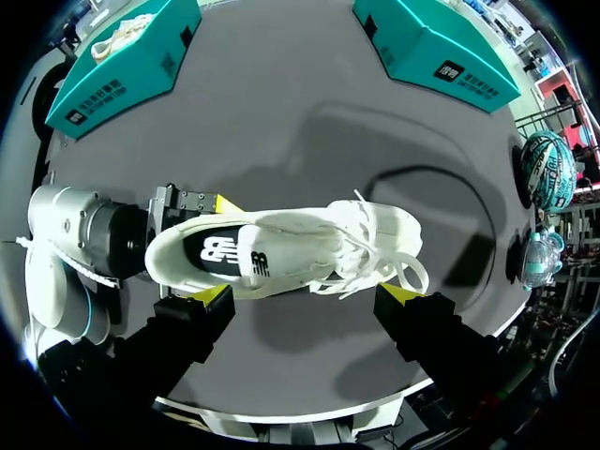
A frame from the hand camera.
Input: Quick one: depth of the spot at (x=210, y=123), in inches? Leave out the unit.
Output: 9.8
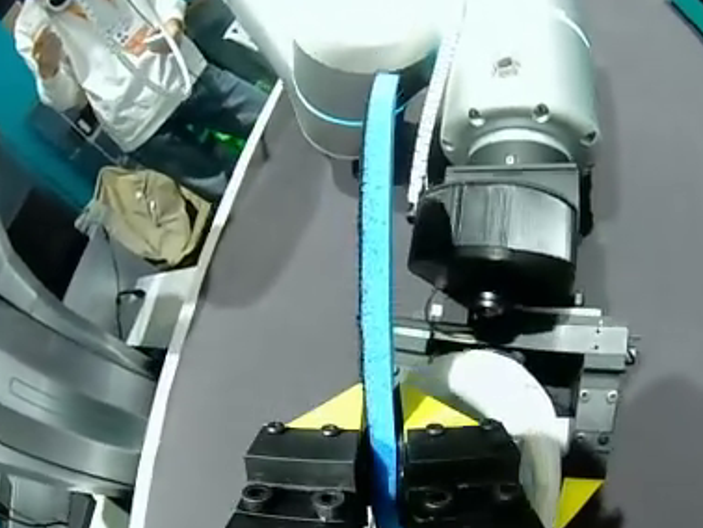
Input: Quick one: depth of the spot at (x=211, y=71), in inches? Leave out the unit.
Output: 38.0
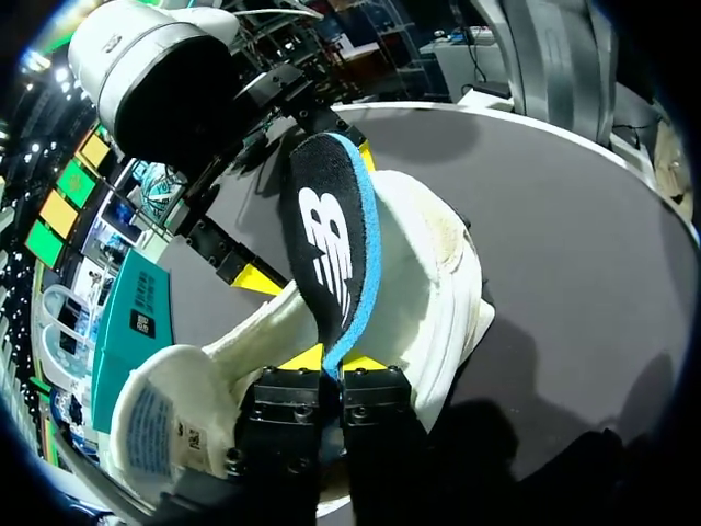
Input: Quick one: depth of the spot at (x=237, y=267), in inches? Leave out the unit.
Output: 5.4
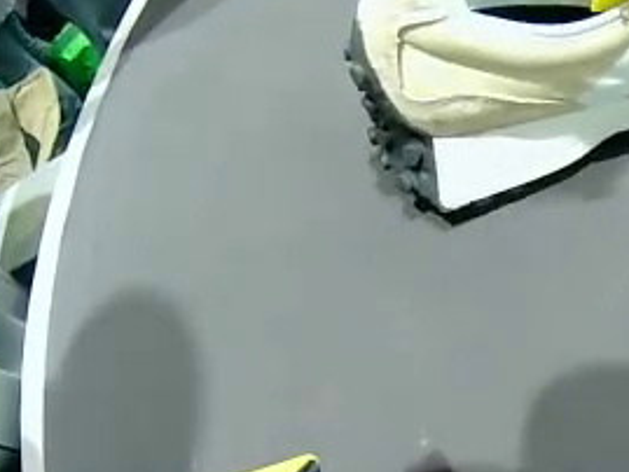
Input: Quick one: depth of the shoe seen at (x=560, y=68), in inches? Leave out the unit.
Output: 6.9
